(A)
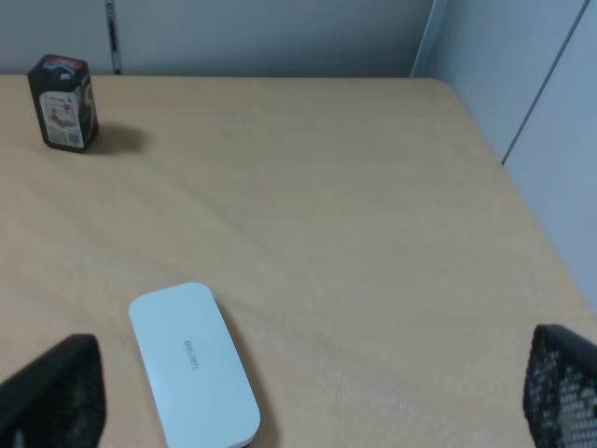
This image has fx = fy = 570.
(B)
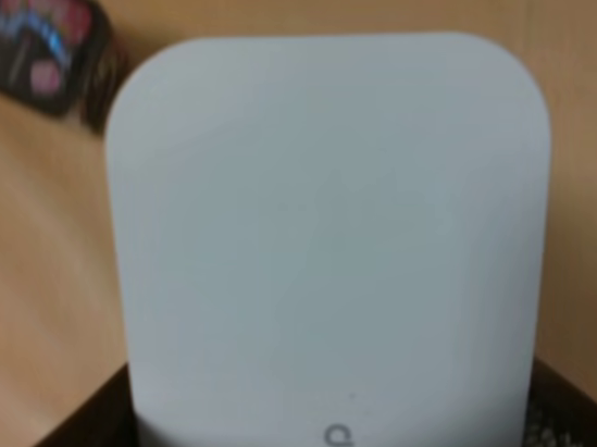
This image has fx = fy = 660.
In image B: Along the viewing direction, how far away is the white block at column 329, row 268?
9.5 centimeters, roughly.
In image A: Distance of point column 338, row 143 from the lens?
Roughly 60.7 centimeters.
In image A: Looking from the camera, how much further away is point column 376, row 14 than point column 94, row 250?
Roughly 24.3 centimeters.
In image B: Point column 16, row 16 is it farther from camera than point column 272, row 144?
yep
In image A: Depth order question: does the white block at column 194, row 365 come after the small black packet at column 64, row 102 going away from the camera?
nope
